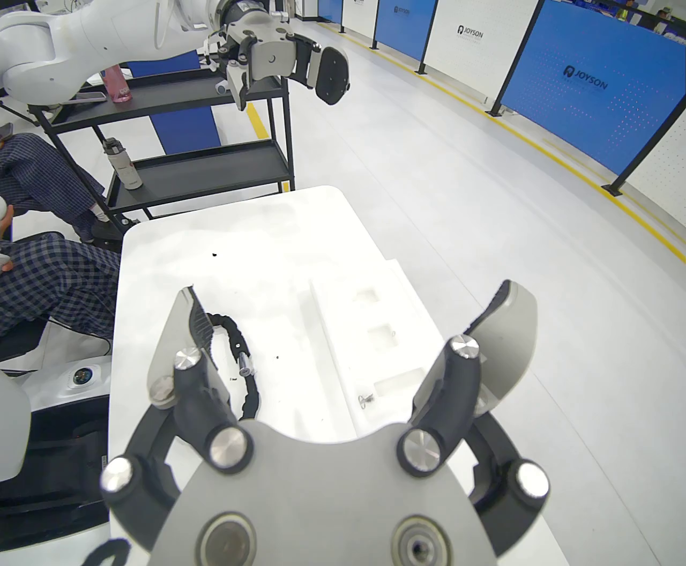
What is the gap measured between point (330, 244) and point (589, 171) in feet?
9.203

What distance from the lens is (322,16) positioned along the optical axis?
15.868 feet

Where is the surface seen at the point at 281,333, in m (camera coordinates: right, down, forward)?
(-0.100, 0.124, 0.507)

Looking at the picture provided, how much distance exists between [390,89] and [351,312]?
340.9cm

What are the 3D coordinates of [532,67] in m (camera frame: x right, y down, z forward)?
(1.968, -1.967, 2.255)

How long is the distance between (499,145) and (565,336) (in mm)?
1910

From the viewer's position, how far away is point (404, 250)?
1.445 metres

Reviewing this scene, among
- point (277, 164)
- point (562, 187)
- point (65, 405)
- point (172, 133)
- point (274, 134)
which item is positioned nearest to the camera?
point (65, 405)

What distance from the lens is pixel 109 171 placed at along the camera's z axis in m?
1.849

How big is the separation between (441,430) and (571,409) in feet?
4.655

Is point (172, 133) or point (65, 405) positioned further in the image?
point (172, 133)

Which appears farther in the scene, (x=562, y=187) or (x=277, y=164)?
(x=562, y=187)

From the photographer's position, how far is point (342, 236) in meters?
0.667

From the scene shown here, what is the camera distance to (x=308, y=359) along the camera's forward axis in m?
0.481

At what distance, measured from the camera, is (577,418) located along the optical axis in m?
0.937

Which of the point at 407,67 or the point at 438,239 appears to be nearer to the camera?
the point at 438,239

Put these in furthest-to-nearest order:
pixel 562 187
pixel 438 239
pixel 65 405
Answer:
pixel 562 187
pixel 438 239
pixel 65 405

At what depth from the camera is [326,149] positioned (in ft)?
6.801

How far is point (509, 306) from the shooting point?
3.27 inches

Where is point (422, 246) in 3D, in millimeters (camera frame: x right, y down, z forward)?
(519, -139, 1469)

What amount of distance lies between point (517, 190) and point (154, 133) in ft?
9.943

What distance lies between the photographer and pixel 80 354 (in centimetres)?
107.3

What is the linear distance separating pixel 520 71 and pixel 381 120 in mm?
1546
